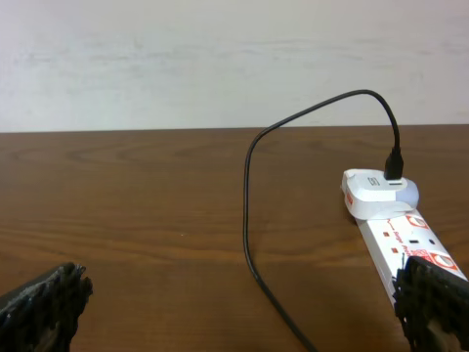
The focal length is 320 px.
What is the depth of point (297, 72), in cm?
54.4
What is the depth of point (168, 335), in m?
0.256
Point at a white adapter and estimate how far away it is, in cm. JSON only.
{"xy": [381, 198], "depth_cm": 31.9}
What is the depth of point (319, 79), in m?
0.549
